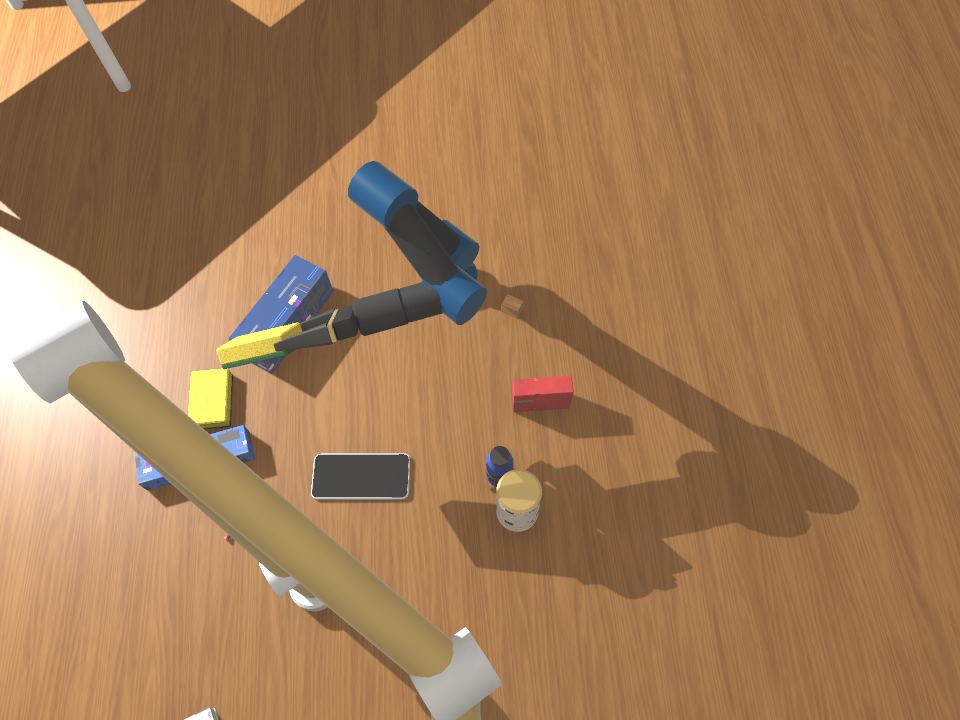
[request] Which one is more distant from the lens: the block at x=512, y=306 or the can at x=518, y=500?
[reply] The block, I'd say.
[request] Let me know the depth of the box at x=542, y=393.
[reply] The depth is 4.1 feet.
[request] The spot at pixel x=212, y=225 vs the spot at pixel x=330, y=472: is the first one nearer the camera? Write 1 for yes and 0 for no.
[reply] 0
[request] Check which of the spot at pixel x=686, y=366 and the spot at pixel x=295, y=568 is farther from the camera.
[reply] The spot at pixel x=686, y=366 is more distant.
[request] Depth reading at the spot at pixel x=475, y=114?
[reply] 5.2 feet.
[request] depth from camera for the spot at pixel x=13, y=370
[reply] 4.5 feet, roughly.
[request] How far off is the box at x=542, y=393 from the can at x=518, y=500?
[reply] The distance is about 0.7 feet.
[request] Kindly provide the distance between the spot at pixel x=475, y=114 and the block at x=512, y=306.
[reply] Around 1.5 feet, point to point.
